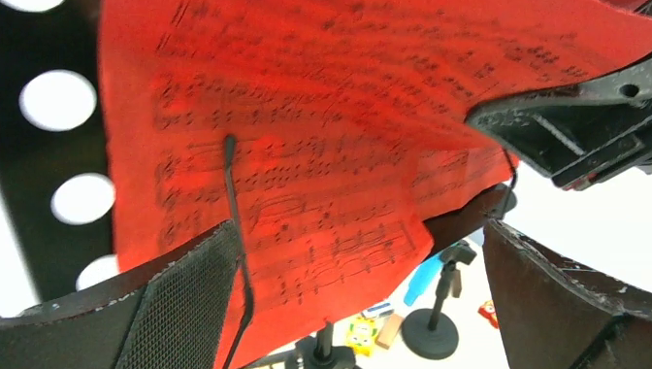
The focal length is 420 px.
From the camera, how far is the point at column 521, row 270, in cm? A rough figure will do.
11
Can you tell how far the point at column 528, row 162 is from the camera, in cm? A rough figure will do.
24
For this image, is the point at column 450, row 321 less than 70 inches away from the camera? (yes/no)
Yes
